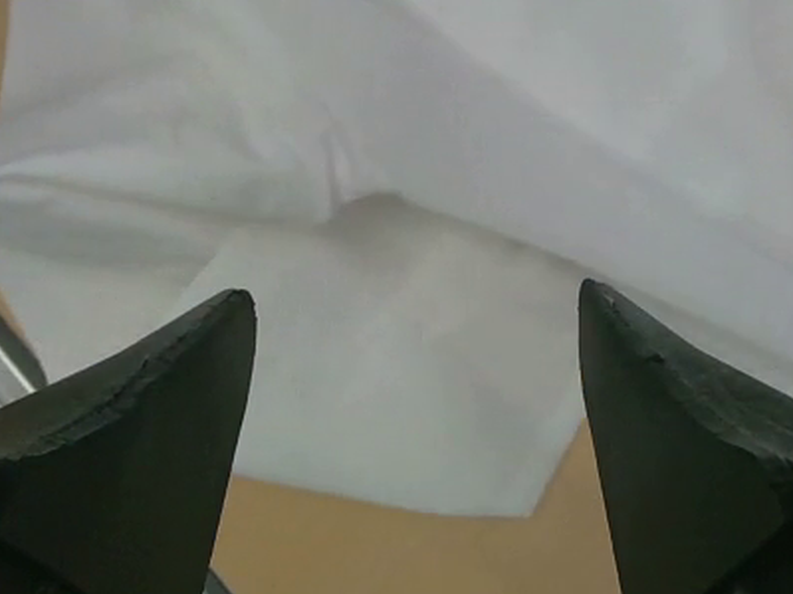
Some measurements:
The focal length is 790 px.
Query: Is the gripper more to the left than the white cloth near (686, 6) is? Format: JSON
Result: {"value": true}
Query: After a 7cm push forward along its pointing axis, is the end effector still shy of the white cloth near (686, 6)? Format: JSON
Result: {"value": true}
